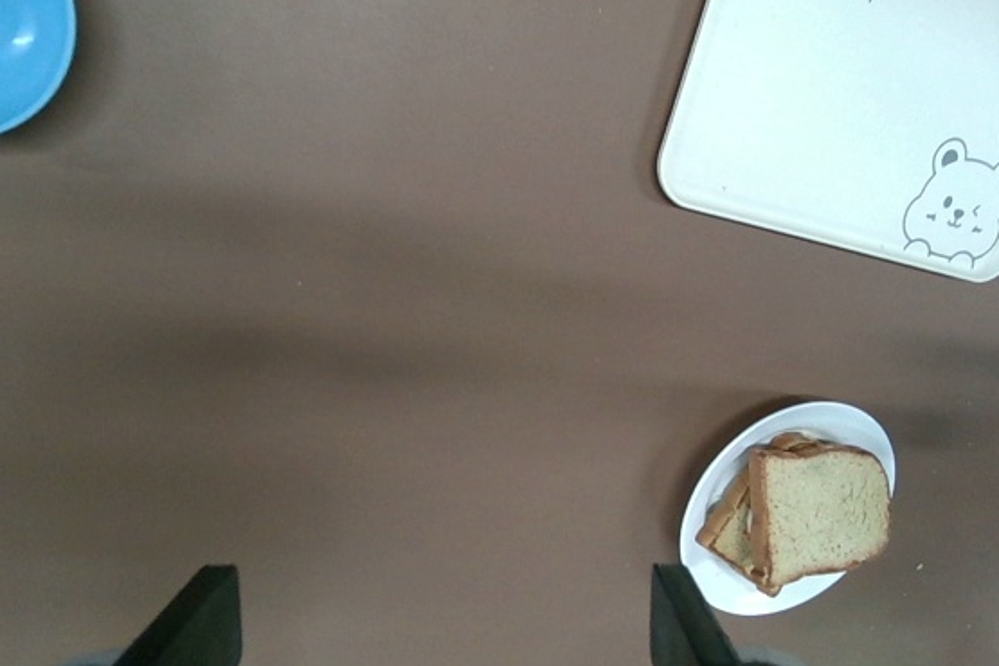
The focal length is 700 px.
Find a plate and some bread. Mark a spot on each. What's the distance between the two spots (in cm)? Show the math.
Plate: pixel (832, 420), depth ≈ 60.9 cm
Bread: pixel (819, 497), depth ≈ 59.0 cm
Offset in the image plane ≈ 6.6 cm
Depth offset = 60.9 − 59.0 = 1.9 cm
Distance = √(offset in the image plane² + depth offset²) = √(6.6² + 1.9²) = 6.9 cm
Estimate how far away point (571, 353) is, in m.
0.542
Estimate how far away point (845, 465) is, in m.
0.600
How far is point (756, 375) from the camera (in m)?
0.600
